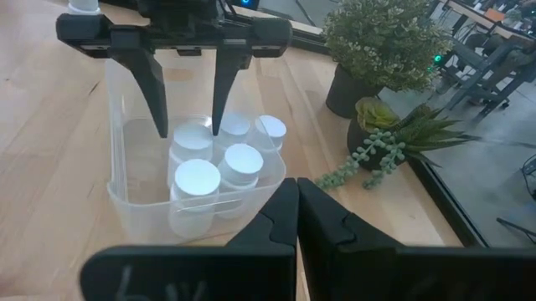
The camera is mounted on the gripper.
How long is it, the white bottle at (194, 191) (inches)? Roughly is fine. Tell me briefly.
It's about 3 inches long.
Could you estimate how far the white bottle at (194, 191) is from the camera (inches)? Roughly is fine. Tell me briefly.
The camera is 8 inches from the white bottle at (194, 191).
